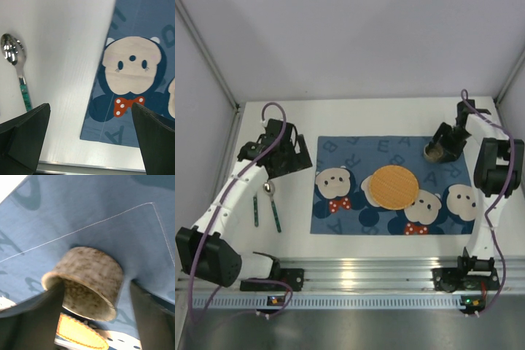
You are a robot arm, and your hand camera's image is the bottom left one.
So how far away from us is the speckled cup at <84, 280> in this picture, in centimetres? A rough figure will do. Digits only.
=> 10
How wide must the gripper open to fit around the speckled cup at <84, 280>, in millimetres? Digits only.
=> 63
